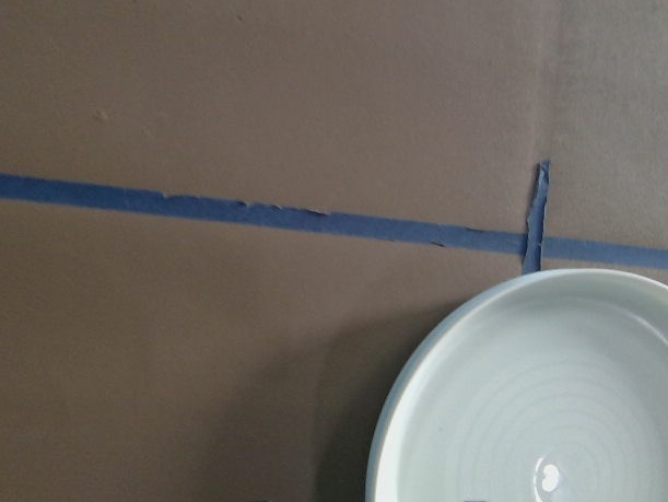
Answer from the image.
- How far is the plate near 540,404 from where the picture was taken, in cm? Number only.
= 22
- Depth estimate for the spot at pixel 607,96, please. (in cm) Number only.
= 24
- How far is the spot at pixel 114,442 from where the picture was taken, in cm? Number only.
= 20
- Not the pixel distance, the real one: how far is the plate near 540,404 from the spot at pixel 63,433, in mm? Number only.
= 198
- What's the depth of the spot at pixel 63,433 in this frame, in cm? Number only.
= 20
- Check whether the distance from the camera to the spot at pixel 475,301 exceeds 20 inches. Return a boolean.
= False
